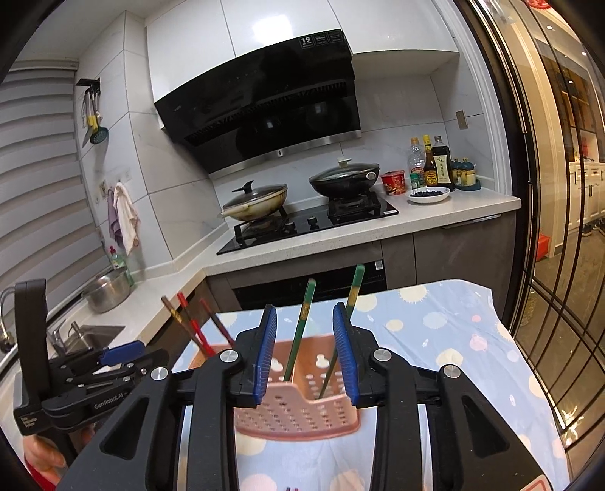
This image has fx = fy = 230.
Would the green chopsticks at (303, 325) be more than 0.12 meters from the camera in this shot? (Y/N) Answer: Y
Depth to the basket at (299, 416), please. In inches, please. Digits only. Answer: 9
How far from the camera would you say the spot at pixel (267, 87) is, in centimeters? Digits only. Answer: 78
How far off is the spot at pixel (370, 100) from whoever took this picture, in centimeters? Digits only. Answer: 105
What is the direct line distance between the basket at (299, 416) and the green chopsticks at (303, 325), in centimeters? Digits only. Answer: 11
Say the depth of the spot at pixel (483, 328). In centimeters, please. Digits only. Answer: 31
